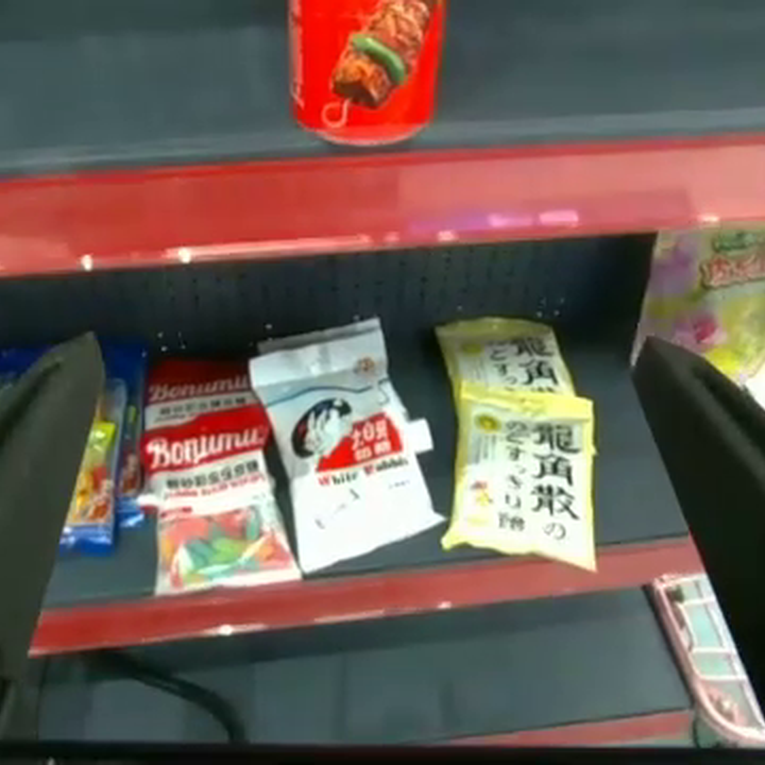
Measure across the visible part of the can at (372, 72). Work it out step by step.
Actual size ≈ 6.1 cm
Endpoints: (292, 72), (436, 72)
Size in pixels = 436 − 292 = 144 px
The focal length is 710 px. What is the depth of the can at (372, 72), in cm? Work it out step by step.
Depth = focal length × actual size ÷ size in pixels = 710 × 6.1 ÷ 144 = 30.1 cm
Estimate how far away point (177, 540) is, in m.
0.627
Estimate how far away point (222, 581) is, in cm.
61.2
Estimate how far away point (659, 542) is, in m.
0.652
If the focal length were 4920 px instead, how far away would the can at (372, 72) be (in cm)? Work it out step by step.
Depth = focal length × actual size ÷ size in pixels = 4920 × 6.1 ÷ 144 = 208.4 cm
